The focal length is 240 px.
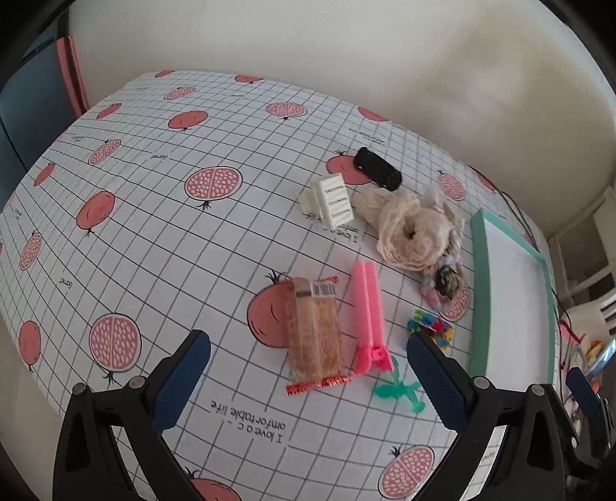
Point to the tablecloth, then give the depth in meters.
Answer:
(173,247), 0.211 meters

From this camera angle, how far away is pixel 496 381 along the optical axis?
0.205 m

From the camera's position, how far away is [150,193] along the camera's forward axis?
0.764ft

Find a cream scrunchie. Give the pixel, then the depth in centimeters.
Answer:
[410, 235], 23.8 centimeters

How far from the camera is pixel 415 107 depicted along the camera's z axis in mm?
401

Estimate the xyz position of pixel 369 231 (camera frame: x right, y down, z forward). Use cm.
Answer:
(7.1, -3.8, 26.2)

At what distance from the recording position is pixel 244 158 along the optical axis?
0.913ft

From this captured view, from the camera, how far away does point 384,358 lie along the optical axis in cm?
18.2

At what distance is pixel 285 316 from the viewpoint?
205 mm

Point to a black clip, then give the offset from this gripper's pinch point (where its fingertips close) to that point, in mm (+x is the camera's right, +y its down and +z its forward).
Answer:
[377,174], offset (93, -155, 159)

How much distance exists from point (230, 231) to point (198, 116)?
0.834ft

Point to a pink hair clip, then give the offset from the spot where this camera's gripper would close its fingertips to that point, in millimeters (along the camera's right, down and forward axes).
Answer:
[368, 316], offset (52, 10, 65)

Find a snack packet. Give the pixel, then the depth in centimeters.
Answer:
(314, 336), 17.7 centimeters

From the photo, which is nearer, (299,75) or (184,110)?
(184,110)

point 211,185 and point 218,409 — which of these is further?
point 211,185

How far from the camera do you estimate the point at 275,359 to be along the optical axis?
186 mm

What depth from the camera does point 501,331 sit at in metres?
0.236

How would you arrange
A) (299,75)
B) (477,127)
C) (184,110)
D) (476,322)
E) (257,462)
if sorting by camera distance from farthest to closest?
(299,75) > (477,127) > (184,110) > (476,322) > (257,462)

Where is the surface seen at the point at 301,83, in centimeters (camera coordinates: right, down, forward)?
(-1.6, -43.6, 44.8)

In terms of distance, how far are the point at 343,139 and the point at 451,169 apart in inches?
8.77

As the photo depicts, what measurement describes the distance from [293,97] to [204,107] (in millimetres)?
171

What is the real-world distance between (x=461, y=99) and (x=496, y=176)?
0.218 meters
